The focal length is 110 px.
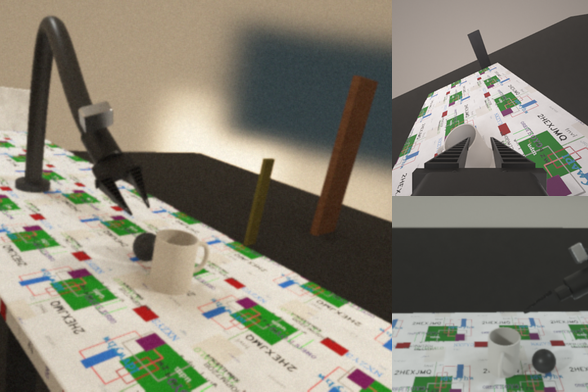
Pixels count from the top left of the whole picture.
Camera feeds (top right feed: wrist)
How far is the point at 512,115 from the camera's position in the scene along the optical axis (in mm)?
344

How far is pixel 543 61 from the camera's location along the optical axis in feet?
7.929

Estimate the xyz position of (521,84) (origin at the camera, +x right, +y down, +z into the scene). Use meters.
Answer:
(0.126, -0.056, 0.462)

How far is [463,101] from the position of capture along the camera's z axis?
507 millimetres

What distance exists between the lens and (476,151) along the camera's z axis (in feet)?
0.672

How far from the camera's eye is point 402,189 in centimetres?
26.4

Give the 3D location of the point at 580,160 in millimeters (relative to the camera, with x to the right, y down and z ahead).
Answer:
(160, 111, 207)

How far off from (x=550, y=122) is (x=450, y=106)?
0.410m

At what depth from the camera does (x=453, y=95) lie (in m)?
0.597

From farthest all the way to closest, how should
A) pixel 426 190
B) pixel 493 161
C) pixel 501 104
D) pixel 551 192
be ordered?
pixel 501 104
pixel 493 161
pixel 551 192
pixel 426 190

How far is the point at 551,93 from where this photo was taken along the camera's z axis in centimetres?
157.7

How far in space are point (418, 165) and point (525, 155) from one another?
11.92 inches

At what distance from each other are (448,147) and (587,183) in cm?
24.4

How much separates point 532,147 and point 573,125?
104 mm

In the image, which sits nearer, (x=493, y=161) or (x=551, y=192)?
(x=551, y=192)

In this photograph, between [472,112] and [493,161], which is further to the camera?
[472,112]

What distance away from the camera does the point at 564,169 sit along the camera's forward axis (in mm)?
204
